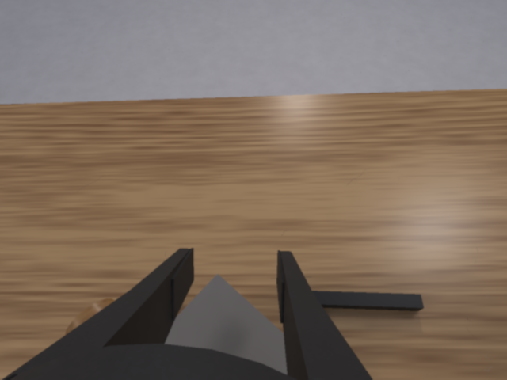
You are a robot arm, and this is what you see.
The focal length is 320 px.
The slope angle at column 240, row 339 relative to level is 0°.
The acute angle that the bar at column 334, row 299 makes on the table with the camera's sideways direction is 2°.
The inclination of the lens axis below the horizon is 57°.
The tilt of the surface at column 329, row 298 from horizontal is 0°.
